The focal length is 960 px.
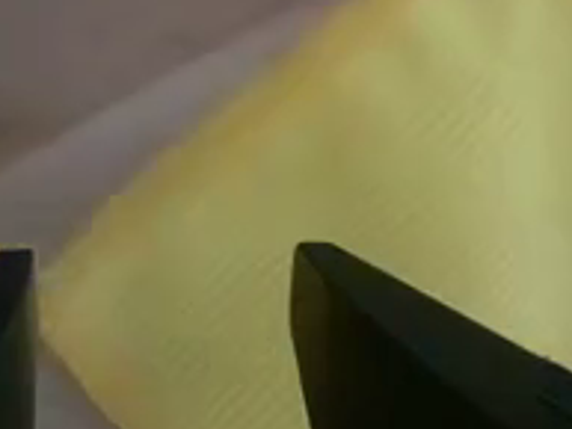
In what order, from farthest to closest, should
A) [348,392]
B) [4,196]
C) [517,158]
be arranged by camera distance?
[517,158] → [4,196] → [348,392]

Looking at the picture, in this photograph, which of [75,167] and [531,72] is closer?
[75,167]

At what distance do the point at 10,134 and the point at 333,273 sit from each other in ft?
0.145

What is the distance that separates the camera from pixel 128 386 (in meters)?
0.124

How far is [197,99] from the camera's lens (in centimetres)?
12.6

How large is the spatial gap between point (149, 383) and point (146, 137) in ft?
0.103

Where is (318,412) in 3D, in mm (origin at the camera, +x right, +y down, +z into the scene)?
(3, 20, 102)

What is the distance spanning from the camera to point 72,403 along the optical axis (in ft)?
0.399

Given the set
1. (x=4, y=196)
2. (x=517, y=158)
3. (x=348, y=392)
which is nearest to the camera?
(x=348, y=392)

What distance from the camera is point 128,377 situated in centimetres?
12.4

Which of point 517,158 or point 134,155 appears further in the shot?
point 517,158

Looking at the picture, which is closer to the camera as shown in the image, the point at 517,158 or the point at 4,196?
the point at 4,196

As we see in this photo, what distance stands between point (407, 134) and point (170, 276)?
0.127 feet

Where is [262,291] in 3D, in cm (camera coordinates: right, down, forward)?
(-0.4, 1.0, 13.1)

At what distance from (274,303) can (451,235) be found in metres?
0.028

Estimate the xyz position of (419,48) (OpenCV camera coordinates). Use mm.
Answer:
(18, -23, 138)

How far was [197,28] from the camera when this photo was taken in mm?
125

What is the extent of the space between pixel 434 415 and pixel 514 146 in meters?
0.075

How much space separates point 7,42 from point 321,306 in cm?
5.1

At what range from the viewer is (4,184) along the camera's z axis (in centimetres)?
11.6

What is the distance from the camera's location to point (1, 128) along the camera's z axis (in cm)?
11.5

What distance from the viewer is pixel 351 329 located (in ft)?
0.300

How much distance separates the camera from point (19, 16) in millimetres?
115
